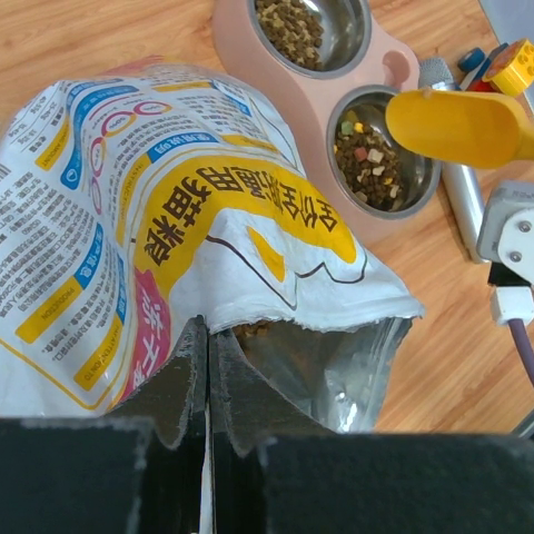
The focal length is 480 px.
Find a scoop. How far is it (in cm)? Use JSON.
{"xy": [468, 128], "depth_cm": 39.0}
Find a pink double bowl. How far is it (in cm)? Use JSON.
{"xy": [369, 63], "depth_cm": 47.3}
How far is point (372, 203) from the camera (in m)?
0.496
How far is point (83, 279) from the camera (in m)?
0.223
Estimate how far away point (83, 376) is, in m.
0.215
